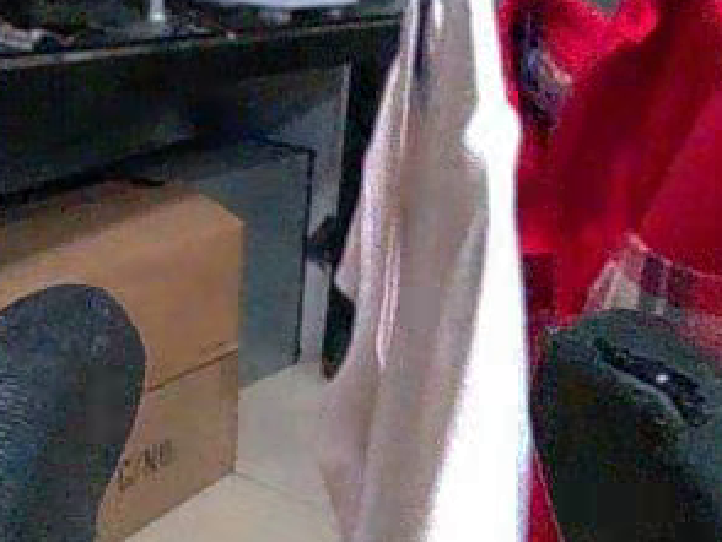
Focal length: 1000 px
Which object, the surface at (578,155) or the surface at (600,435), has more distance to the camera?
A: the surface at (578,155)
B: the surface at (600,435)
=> A
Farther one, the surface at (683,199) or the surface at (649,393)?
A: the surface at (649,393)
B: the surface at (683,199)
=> B
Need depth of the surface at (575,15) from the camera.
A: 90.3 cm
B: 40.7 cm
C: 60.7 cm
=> B
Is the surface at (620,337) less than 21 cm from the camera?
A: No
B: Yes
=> B
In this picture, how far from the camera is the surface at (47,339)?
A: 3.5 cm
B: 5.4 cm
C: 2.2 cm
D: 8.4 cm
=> D
